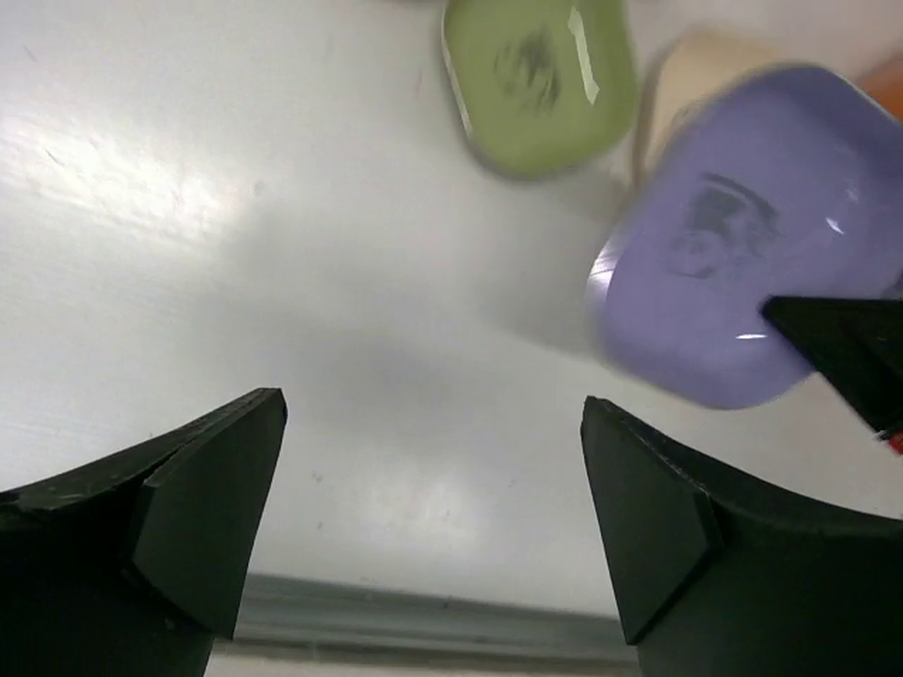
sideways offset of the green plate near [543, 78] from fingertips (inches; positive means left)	-3
